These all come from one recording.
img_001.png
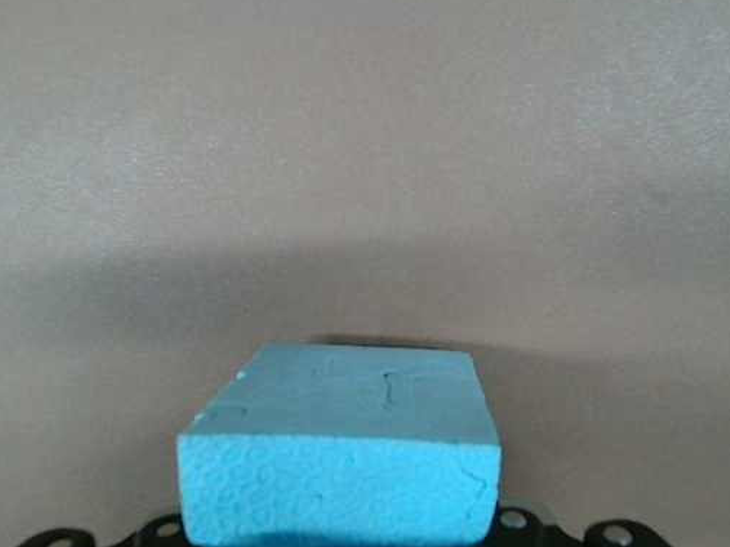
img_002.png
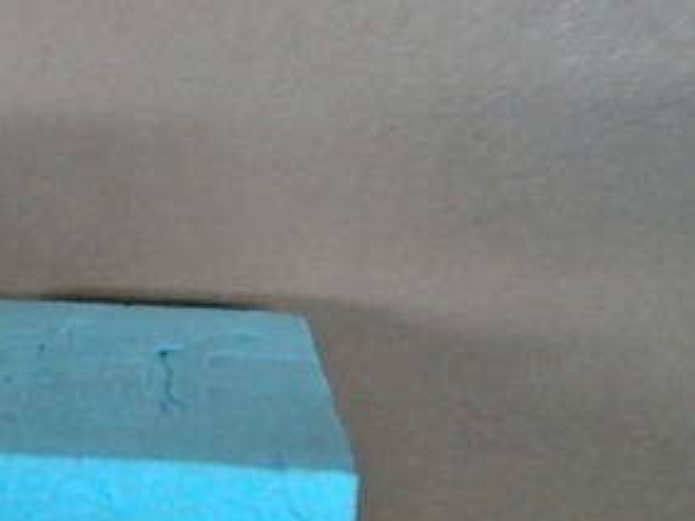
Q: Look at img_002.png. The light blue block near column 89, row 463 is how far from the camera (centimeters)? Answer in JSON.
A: {"answer_cm": 10.0}
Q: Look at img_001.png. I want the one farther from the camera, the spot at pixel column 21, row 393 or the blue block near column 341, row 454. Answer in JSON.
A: {"answer": "spot at pixel column 21, row 393"}
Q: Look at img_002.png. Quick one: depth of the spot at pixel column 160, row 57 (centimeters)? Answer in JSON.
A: {"answer_cm": 16.9}
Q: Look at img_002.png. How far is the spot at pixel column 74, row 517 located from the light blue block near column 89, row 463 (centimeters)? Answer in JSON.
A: {"answer_cm": 0.6}
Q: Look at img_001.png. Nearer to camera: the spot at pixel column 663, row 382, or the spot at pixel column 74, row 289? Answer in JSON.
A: {"answer": "spot at pixel column 663, row 382"}
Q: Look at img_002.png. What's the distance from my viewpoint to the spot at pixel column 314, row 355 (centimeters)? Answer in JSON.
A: {"answer_cm": 14.9}
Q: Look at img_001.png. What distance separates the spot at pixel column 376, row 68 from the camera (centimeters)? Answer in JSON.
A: {"answer_cm": 16.4}
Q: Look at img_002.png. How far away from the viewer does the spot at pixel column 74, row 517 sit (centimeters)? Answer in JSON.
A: {"answer_cm": 10.2}
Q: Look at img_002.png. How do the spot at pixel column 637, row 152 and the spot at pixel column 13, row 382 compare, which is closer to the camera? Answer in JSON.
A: {"answer": "spot at pixel column 13, row 382"}
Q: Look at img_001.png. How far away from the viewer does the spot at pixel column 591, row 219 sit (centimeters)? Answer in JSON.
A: {"answer_cm": 16.0}
